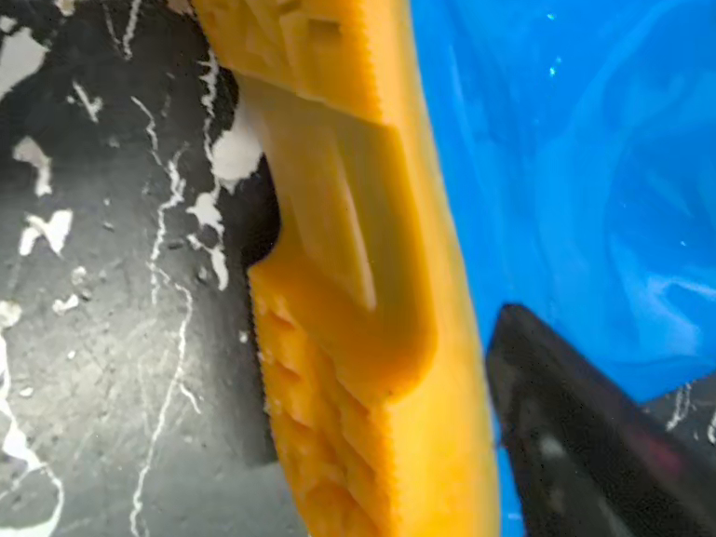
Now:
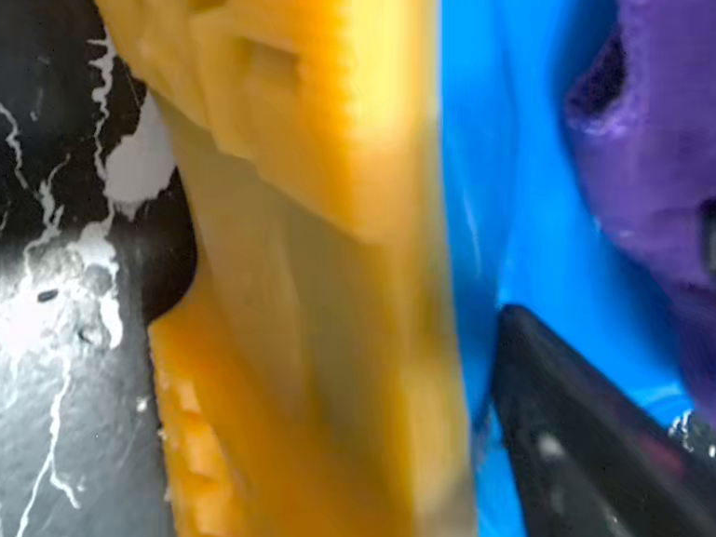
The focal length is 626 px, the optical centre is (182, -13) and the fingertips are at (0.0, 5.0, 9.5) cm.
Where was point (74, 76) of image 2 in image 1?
[190, 87]
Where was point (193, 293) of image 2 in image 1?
[278, 246]
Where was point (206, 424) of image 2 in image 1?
[295, 325]
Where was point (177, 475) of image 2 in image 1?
[273, 382]
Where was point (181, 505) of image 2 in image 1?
[276, 405]
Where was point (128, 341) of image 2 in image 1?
[231, 285]
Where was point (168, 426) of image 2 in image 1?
[265, 344]
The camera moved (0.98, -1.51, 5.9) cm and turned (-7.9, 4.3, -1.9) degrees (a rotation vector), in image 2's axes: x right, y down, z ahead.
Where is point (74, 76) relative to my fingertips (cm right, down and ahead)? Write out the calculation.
Same point in image 1: (190, 87)
Lens distortion: small
Corrected for the turn = (190, 87) rotated by (7.9, -4.3, 1.9) degrees = (141, -1)
Shift in y = -1 − 76 = -77 px
Pixels from centre = -1 − (-13) = 12 px
Depth = (focal length × move down − pixels from centre × move ahead) ÷ shift = (626 × (-1.51) − 12 × 5.9) ÷ (-77) = (-945.26 − 70.8) ÷ (-77) = -1016.06 ÷ (-77) = 13.2 cm
Right of the camera = (x − centre x) × depth ÷ focal length = (74 − 182) × 13.2 ÷ 626 = -2.3 cm
Down from the camera = (y − centre y) × depth ÷ focal length = (76 − (-13)) × 13.2 ÷ 626 = 1.9 cm
Offset = (right, down, depth) − fingertips = (-2.3, 1.9, 13.2) − (0.0, 5.0, 9.5) = (-2.3, -3.1, 3.7) cm
Between the fingers? no
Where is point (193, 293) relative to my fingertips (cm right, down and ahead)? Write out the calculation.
Same point in image 1: (278, 246)
Lens distortion: small
Corrected for the turn = (278, 246) rotated by (7.9, -4.3, 1.9) degrees = (220, 150)
Shift in y = 150 − 293 = -143 px
Pixels from centre = 150 − (-13) = 163 px
Depth = (focal length × move down − pixels from centre × move ahead) ÷ shift = (626 × (-1.51) − 163 × 5.9) ÷ (-143) = (-945.26 − 961.7) ÷ (-143) = -1906.96 ÷ (-143) = 13.3 cm
Right of the camera ≈ 0.2 cm
Down from the camera ≈ 6.2 cm
Offset = (right, down, depth) − fingertips = (0.2, 6.2, 13.3) − (0.0, 5.0, 9.5) = (0.2, 1.2, 3.8) cm
Between the fingers? no
